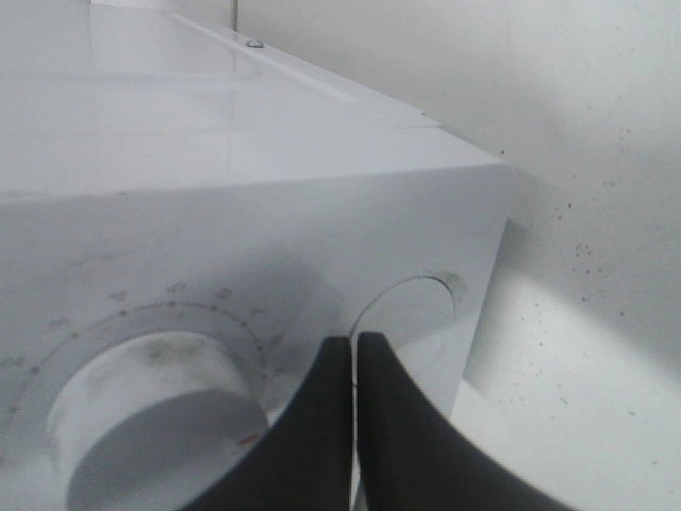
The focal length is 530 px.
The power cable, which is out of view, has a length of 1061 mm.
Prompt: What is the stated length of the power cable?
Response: 1061 mm

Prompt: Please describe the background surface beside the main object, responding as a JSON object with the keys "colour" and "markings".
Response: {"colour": "off-white", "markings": "small dark specks"}

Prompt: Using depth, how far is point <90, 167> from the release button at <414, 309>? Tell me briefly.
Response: Somewhere around 3.1 inches.

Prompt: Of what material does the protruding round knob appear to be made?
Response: The knob appears to be made of plastic.

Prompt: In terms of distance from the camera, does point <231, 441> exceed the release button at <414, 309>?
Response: No.

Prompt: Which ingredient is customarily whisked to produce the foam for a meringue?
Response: Egg whites

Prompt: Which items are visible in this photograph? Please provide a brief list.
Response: White boxy appliance, round knob, round button, dark gripper, pale speckled surface

